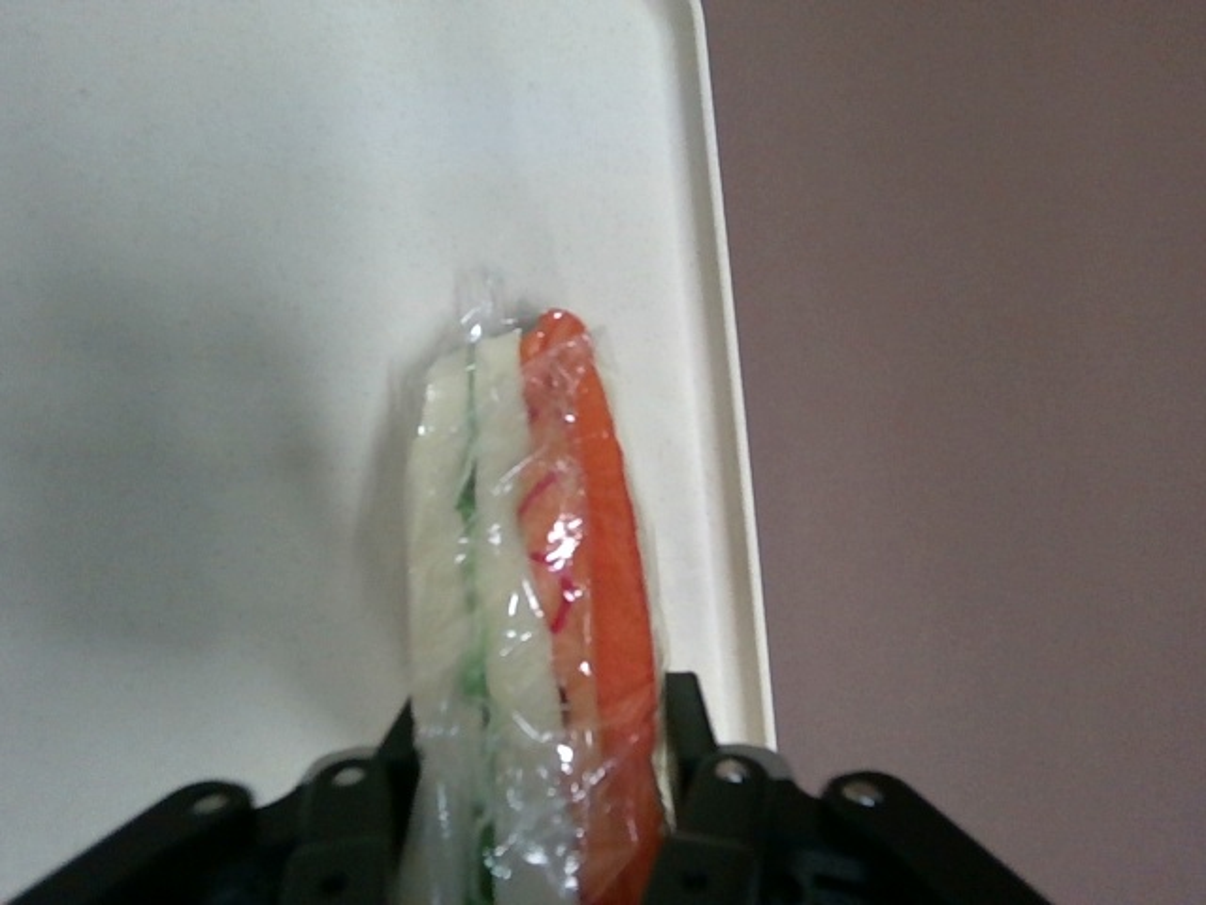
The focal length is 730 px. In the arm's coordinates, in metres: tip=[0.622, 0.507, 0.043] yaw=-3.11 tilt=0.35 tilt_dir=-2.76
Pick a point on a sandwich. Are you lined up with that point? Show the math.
Sandwich: pixel (537, 623)
Going straight down, the gripper lands at: (565, 702)
Offset right in the image ≈ -0.010 m
Offset up in the image ≈ 0.022 m
Image right, in the arm's axes = (cos(yaw), sin(yaw)) = (cos(-3.11), sin(-3.11)) = (-1.000, -0.032)
Image up, in the arm's axes = (-sin(yaw), cos(yaw)) = (0.032, -1.000)
Move = offset right × image right + offset up × image up = -0.010 × (-1.000, -0.032) + 0.022 × (0.032, -1.000) = (0.011, -0.022) m
Goal = tip + move = (0.622, 0.507) + (0.011, -0.022) = (0.633, 0.485) m
Length of the move = √(0.011² + (-0.022)²) = 0.025 m
Lined up (within 0.02 m)? 0.025 ≥ 0.02, so no
